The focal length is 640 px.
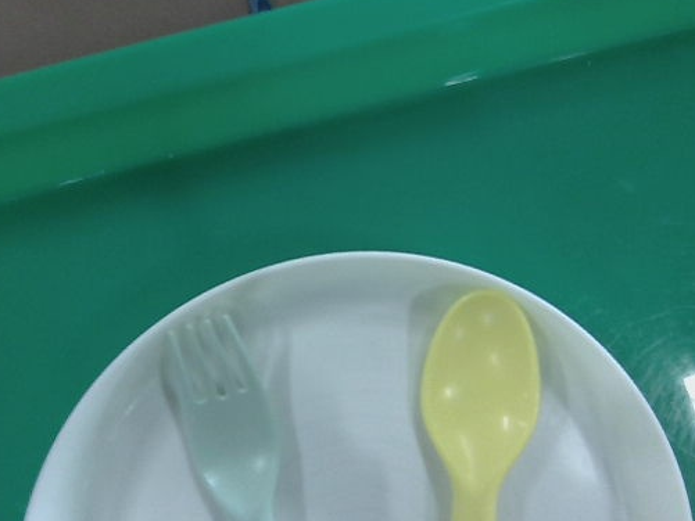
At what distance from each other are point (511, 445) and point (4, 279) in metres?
0.16

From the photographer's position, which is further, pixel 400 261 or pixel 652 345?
pixel 652 345

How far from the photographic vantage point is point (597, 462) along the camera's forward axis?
0.20m

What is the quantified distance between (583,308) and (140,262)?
13.8 cm

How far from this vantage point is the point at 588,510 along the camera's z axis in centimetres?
19.6

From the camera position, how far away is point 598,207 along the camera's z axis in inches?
8.04

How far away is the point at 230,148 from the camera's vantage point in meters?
0.20

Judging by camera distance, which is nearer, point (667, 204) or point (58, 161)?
point (58, 161)

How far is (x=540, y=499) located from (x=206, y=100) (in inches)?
6.02

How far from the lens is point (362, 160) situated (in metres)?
0.20

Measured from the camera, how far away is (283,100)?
18.5 centimetres

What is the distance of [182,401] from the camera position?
0.19m

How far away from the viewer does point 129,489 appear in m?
0.19

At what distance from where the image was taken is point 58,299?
19.2 cm

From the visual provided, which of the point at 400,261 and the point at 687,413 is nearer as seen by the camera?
the point at 400,261

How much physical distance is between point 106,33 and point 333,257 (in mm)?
97

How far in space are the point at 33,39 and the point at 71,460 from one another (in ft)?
0.41

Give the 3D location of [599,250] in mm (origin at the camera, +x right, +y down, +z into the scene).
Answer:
(79, -3, 204)

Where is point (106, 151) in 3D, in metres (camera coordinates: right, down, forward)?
(-0.069, -0.031, 0.183)

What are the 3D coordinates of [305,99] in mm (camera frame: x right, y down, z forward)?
(-12, -47, 187)
